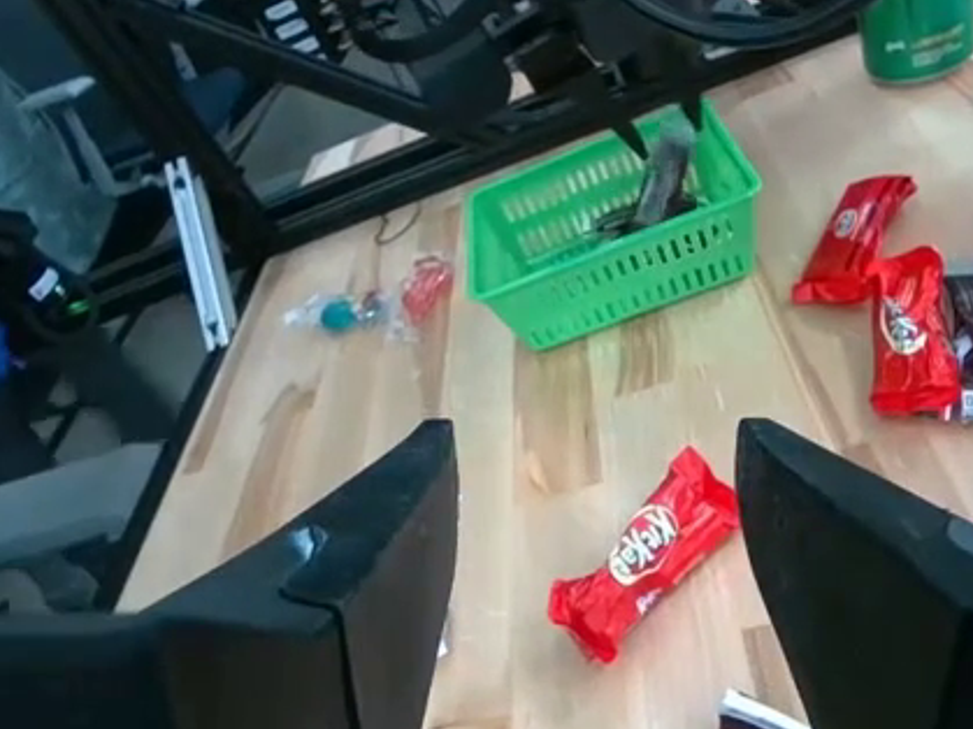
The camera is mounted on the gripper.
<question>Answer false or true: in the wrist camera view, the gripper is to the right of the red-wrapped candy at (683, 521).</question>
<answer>false</answer>
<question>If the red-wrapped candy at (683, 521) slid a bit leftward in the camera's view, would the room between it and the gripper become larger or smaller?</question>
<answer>smaller</answer>
